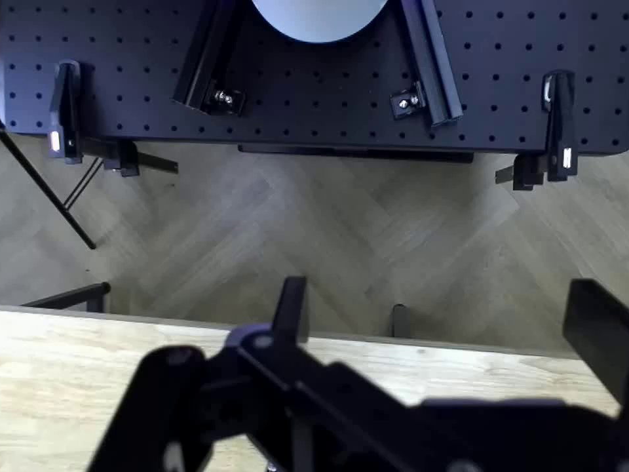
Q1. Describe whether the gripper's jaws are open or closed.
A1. The gripper's jaws are open, with a wide gap between them.

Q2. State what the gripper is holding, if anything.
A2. Nothing

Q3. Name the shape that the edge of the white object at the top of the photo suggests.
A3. Round, like a circle

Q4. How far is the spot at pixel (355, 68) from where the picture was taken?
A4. 0.56 m

